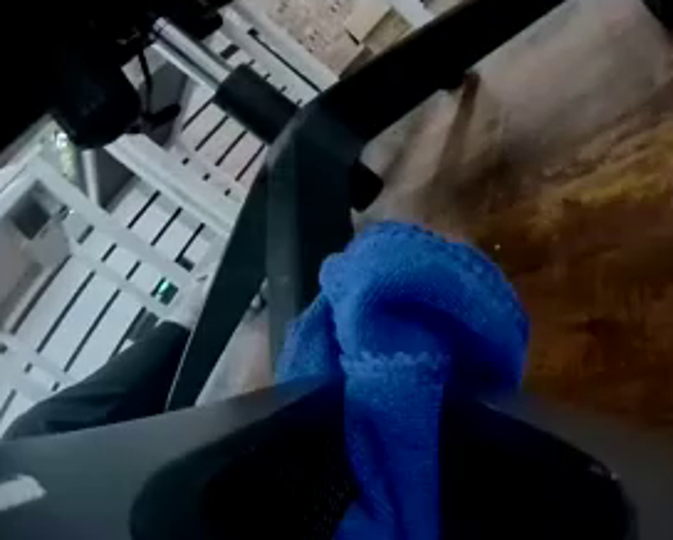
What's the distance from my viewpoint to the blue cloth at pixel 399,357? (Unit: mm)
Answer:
100 millimetres
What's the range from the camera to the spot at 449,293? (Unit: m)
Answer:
0.098 metres
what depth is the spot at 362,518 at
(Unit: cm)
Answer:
10.6 centimetres
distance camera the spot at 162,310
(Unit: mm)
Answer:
1795 millimetres
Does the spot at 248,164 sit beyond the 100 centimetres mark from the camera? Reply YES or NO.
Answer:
YES
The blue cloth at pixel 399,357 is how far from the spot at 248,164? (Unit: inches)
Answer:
109.8 inches
